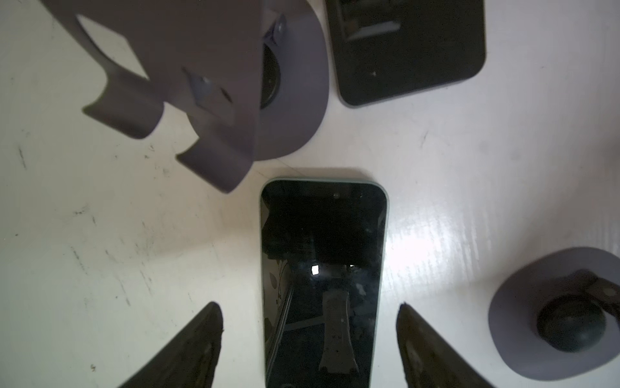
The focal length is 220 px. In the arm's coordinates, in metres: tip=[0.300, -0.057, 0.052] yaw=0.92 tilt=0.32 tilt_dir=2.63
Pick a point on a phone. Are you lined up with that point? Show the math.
Phone: at (321, 219)
Spot straight below the gripper: (312, 271)
Offset right in the image ≈ 0.006 m
Offset up in the image ≈ 0.031 m
Image right, in the arm's axes = (cos(yaw), sin(yaw)) = (cos(0.92), sin(0.92)) = (0.606, 0.796)
Image up, in the arm's axes = (-sin(yaw), cos(yaw)) = (-0.796, 0.606)
Move = offset right · image right + offset up · image up = 0.006 · (0.606, 0.796) + 0.031 · (-0.796, 0.606) = (-0.021, 0.024) m
Target = tip + move = (0.300, -0.057) + (-0.021, 0.024) = (0.279, -0.033) m
Length of the move = √((-0.021)² + 0.024²) = 0.032 m
Lined up (within 0.02 m)? 0.032 ≥ 0.02, so no
